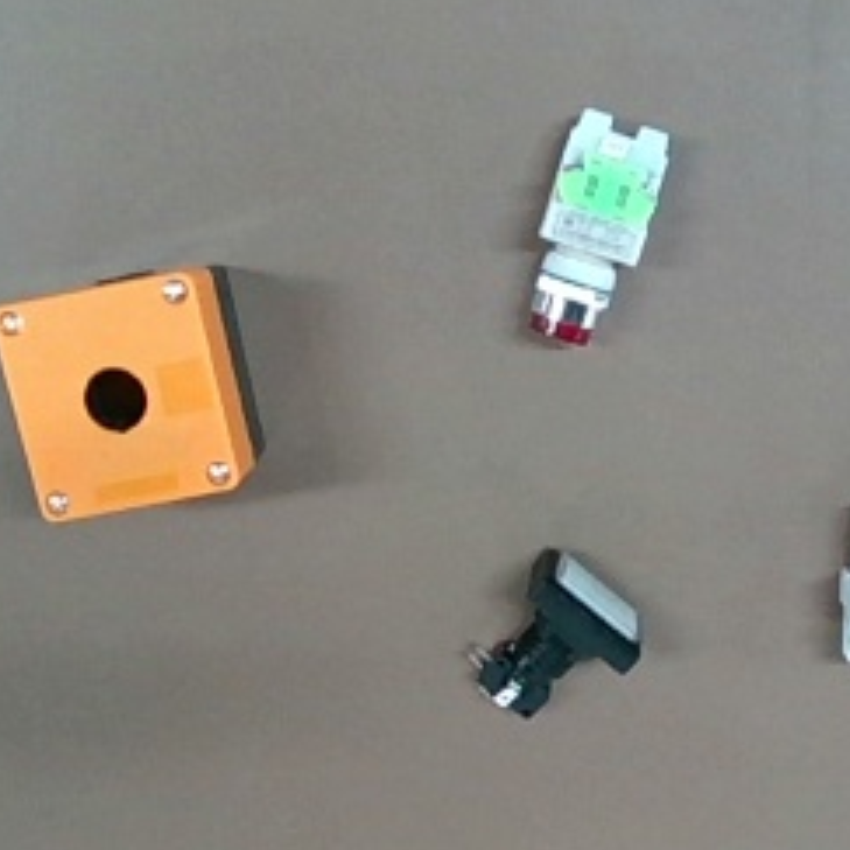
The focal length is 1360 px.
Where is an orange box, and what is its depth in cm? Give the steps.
Location: (124, 369)
Edges: (17, 419), (243, 370)
Size in pixels = sqrt((243 - 17)**2 + (419 - 370)**2) = 231 px
Real size ~ 7.9 cm
Distance = focal length * real size / size in pixels = 1360 * 7.9 / 231 = 46.5 cm
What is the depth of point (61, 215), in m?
0.511
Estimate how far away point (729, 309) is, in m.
0.524
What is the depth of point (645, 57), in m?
0.502
